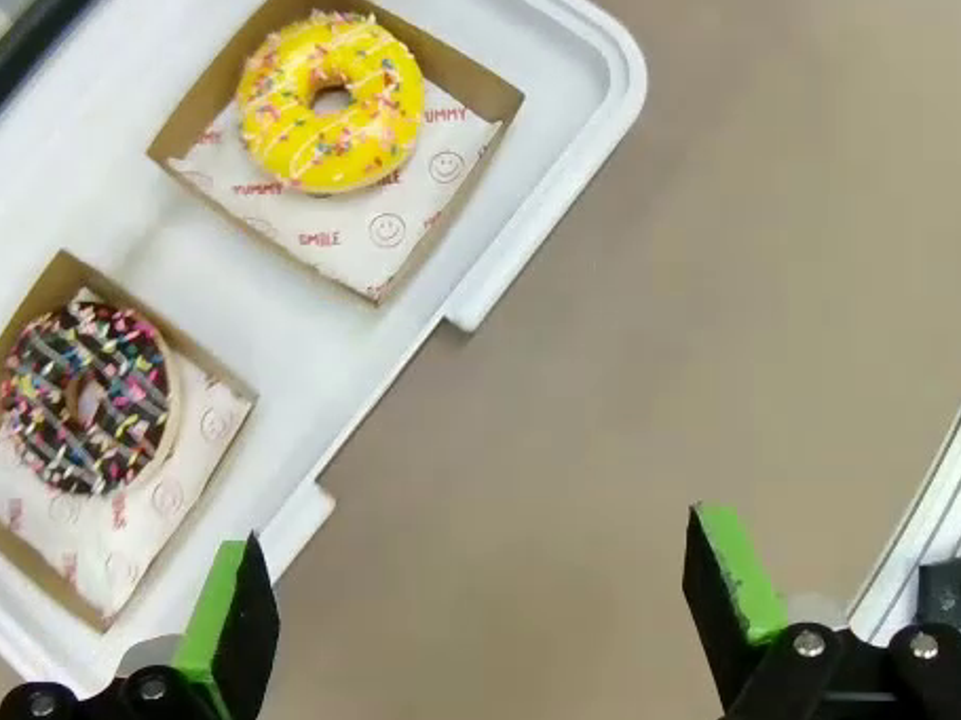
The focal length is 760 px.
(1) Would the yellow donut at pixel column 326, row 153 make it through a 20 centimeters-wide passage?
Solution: Yes
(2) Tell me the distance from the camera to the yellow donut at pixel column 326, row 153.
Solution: 34.9 centimeters
